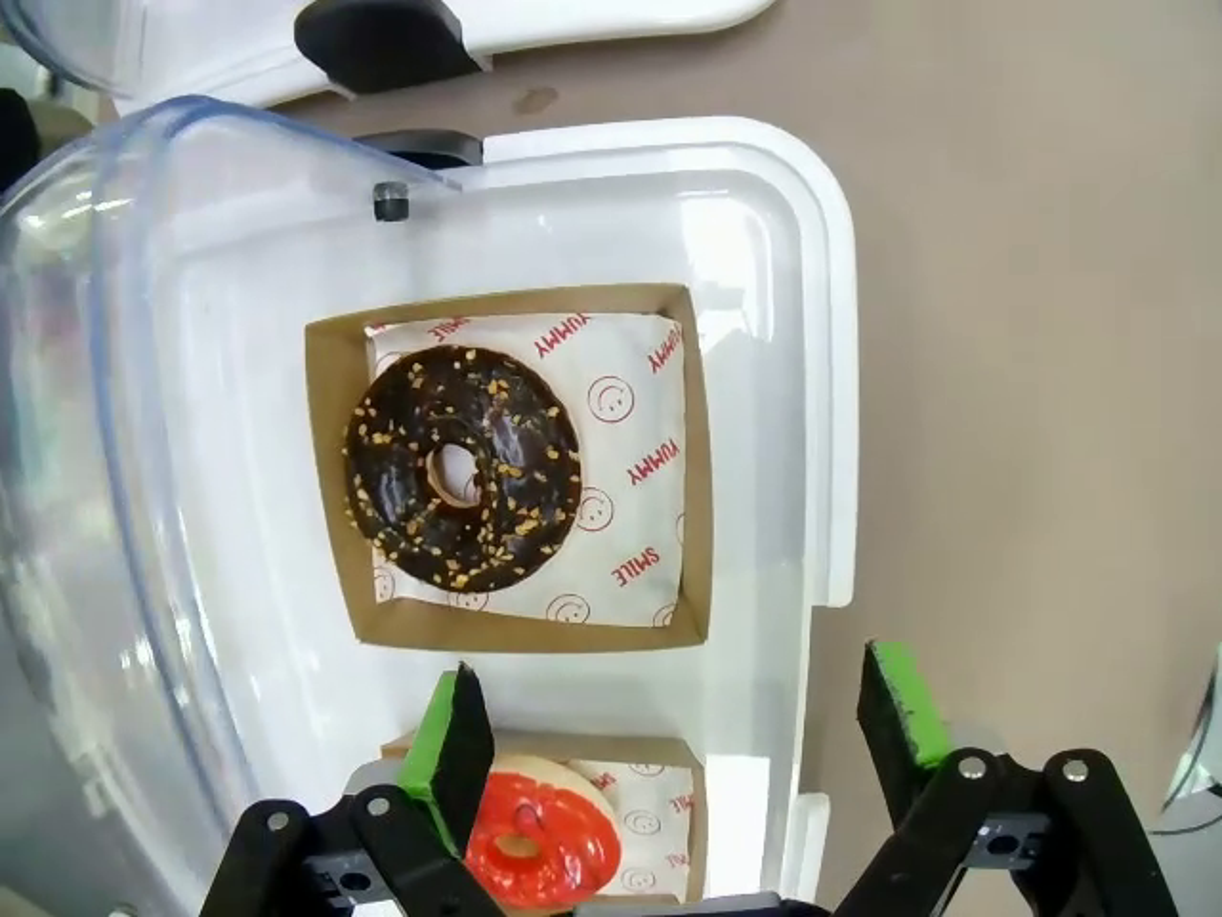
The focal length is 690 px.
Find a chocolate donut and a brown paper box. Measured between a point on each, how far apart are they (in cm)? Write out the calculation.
Chocolate donut: pixel (472, 400), depth: about 23.7 cm
Brown paper box: pixel (337, 358), depth: about 24.6 cm
Offset in the image plane: about 5.8 cm
Depth offset = 24.6 - 23.7 = 0.9 cm
Straight-line distance = sqrt(offset in the image plane^2 + depth offset^2) = sqrt(5.8^2 + 0.9^2) = 5.9 cm
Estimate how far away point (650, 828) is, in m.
0.298
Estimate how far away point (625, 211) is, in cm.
23.8
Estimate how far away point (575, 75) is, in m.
0.237
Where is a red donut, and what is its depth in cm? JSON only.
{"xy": [545, 839], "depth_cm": 28.2}
